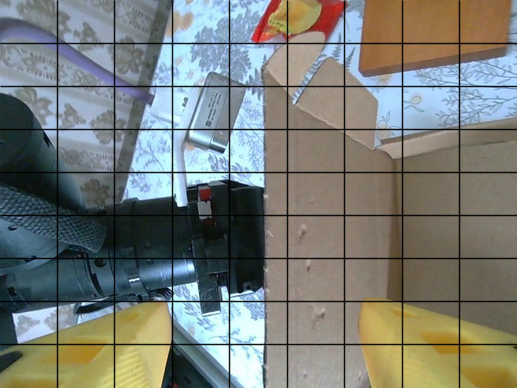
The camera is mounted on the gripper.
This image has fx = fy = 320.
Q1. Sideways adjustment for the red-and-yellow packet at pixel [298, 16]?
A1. right: 4.3 cm

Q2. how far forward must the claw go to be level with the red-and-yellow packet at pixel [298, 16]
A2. roughly 32.8 cm

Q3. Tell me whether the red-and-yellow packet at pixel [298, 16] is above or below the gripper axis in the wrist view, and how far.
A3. up: 10.3 cm

